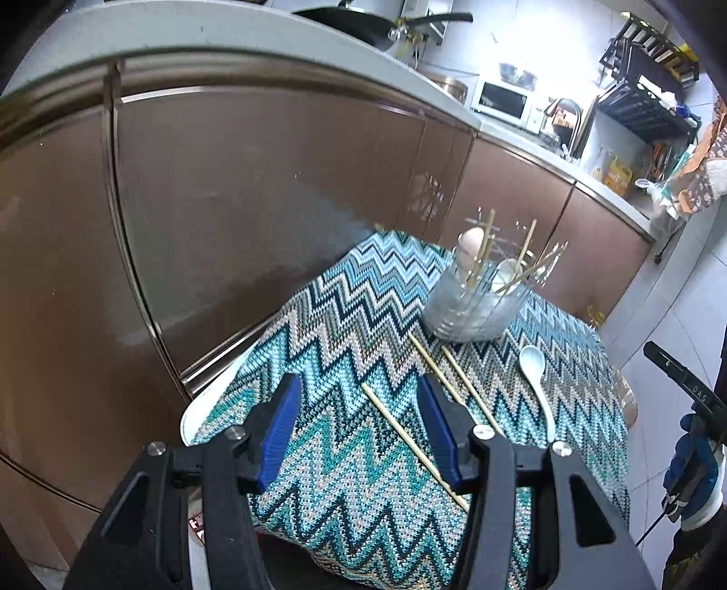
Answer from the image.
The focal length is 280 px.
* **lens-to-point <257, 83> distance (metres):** 0.171
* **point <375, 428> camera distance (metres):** 0.252
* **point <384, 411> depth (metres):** 0.264
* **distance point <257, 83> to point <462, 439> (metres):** 0.278
